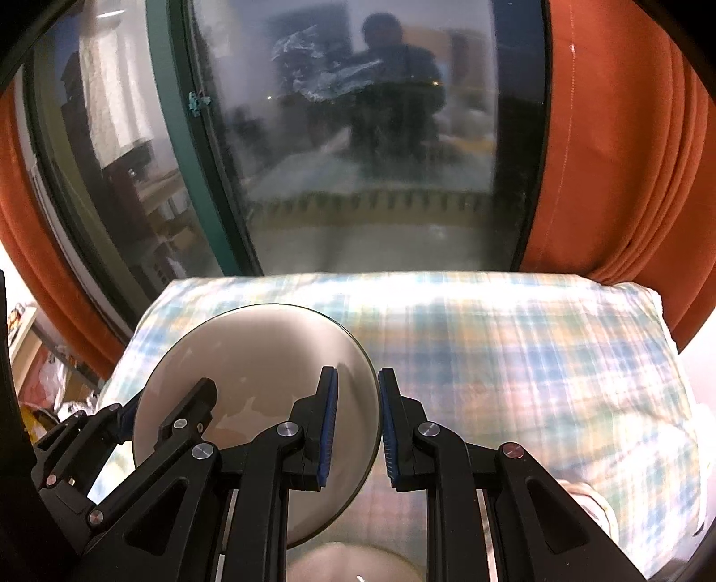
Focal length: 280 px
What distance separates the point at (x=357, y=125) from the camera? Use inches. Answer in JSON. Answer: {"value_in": 17.6}
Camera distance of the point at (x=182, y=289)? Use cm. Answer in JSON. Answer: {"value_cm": 51.4}
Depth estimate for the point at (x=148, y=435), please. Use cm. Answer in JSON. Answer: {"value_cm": 9.7}
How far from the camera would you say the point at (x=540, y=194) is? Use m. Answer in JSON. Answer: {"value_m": 0.363}
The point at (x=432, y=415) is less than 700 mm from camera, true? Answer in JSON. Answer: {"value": true}
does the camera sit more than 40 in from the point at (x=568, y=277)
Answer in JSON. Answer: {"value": false}
